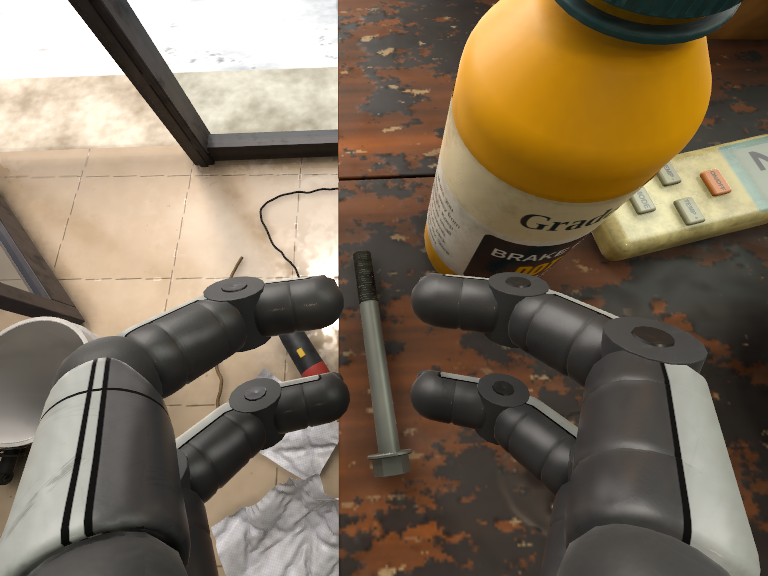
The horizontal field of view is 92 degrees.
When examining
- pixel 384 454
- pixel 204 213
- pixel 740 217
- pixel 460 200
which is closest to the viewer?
pixel 460 200

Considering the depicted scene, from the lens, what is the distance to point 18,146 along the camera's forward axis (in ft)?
3.769

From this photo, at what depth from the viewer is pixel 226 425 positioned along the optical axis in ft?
0.343

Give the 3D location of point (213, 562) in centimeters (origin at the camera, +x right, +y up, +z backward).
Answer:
(-3.6, -5.8, -7.8)

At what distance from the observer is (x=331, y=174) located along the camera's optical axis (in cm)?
110.7

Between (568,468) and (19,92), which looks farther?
(19,92)

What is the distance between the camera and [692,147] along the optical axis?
0.744 ft

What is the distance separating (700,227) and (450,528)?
19.3cm

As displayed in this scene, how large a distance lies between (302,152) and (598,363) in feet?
3.770

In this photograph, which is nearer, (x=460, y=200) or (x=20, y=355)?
(x=460, y=200)

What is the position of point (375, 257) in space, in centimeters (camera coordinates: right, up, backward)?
(-0.5, 1.7, -20.4)

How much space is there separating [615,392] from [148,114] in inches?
58.84

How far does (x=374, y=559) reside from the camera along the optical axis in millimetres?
159

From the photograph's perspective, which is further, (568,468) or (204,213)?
(204,213)

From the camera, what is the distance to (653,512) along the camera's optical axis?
0.136ft

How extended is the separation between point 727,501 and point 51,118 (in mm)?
1689

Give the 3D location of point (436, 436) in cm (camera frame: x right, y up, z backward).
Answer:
(2.5, -7.0, -17.5)

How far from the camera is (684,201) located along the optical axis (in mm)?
189

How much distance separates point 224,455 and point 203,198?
44.87 inches

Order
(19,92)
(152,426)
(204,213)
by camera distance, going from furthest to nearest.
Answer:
(19,92)
(204,213)
(152,426)

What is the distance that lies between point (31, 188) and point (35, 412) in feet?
2.333

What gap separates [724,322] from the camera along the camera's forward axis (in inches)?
7.54

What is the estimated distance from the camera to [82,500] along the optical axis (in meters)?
0.043
